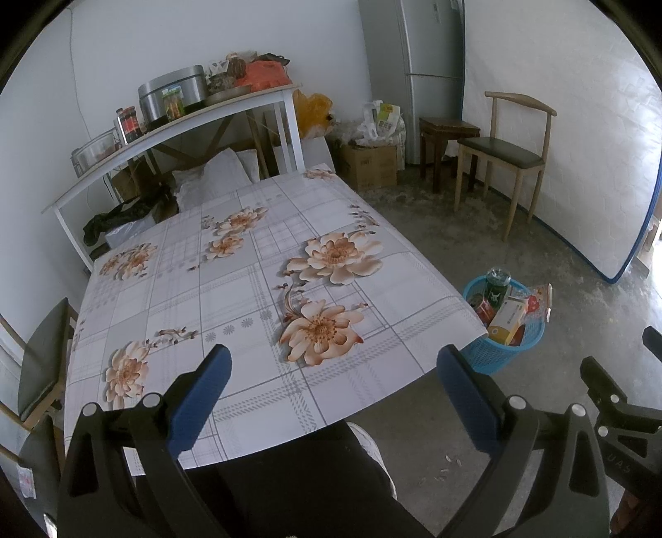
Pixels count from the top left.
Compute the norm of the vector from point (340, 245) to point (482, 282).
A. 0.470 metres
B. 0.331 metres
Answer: A. 0.470 metres
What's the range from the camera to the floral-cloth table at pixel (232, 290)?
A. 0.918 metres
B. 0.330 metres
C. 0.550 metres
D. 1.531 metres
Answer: B. 0.330 metres
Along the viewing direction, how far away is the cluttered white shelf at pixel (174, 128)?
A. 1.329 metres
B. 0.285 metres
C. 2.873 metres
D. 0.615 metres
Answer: D. 0.615 metres
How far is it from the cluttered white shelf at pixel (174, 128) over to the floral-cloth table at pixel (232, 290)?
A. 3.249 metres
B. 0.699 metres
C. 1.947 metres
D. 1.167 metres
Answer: B. 0.699 metres
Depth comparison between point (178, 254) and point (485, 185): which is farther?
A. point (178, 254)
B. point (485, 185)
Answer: B. point (485, 185)
